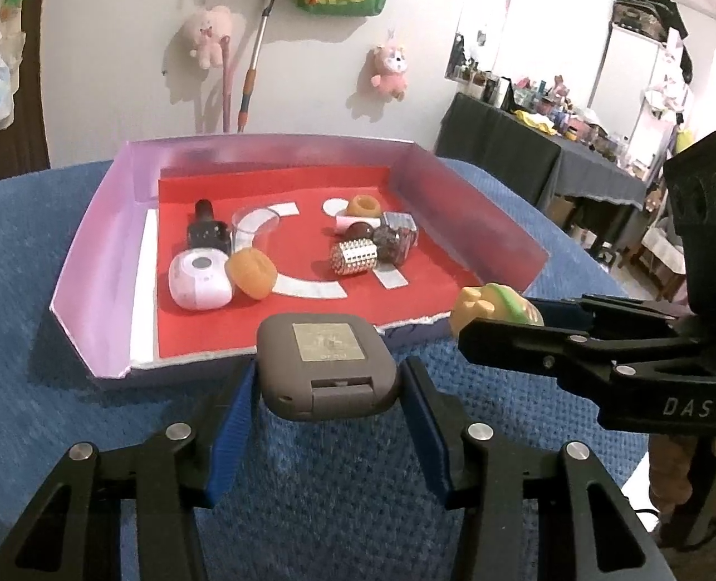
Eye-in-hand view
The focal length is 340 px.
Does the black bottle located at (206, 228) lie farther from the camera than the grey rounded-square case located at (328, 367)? yes
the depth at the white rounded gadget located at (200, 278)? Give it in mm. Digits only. 201
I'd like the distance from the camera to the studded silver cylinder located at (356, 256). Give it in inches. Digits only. 10.3
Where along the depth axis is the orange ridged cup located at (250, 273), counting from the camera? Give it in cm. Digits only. 21.4
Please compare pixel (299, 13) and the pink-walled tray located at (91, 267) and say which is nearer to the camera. pink-walled tray located at (91, 267)
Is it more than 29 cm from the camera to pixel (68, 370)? no
